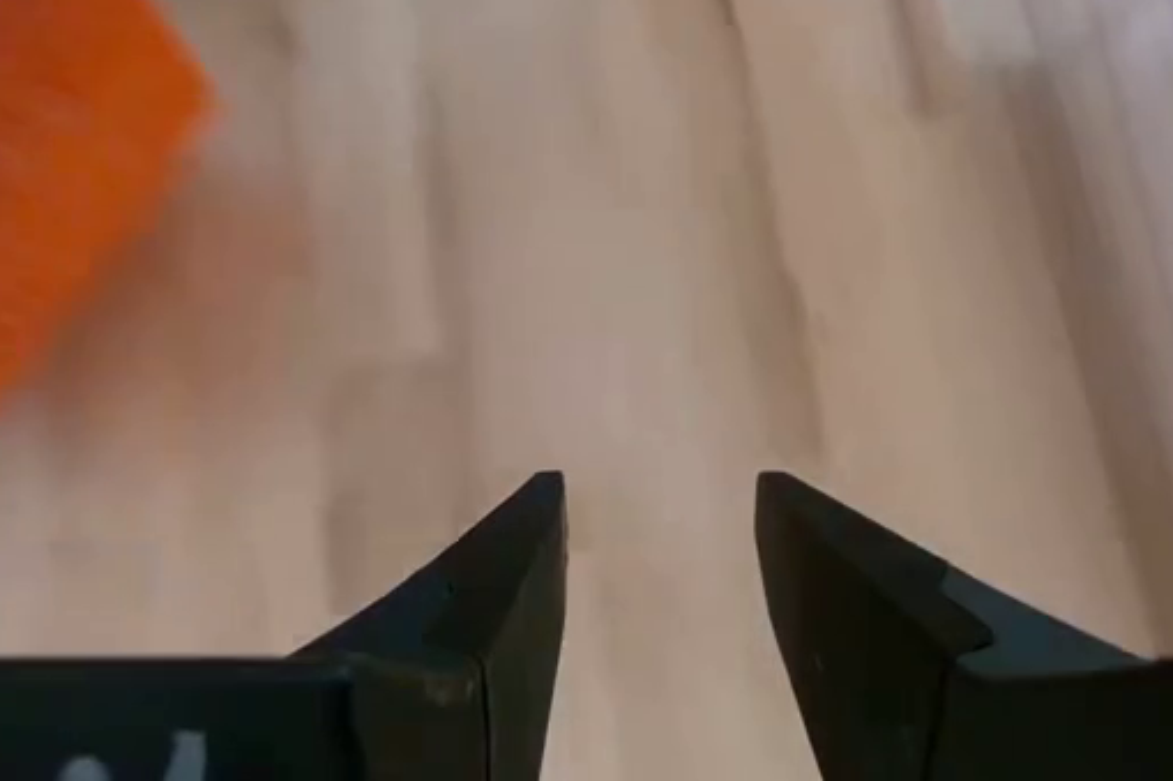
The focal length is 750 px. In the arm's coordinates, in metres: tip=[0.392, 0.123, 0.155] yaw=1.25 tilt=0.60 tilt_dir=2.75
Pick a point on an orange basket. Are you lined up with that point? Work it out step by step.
Orange basket: pixel (8, 206)
Where the gripper would land if lowered vertically: (607, 531)
Gap right in the image: about -0.193 m
Gap up in the image: about 0.098 m
Image right, in the arm's axes = (cos(yaw), sin(yaw)) = (cos(1.25), sin(1.25)) = (0.315, 0.949)
Image up, in the arm's axes = (-sin(yaw), cos(yaw)) = (-0.949, 0.315)
Move = gap right * image right + gap up * image up = -0.193 * (0.315, 0.949) + 0.098 * (-0.949, 0.315) = (-0.154, -0.152) m
Goal = tip + move = (0.392, 0.123) + (-0.154, -0.152) = (0.238, -0.029) m
Distance to move = sqrt((-0.154)^2 + (-0.152)^2) = 0.216 m
Lined up (within 0.02 m)? 0.216 >= 0.02, so no
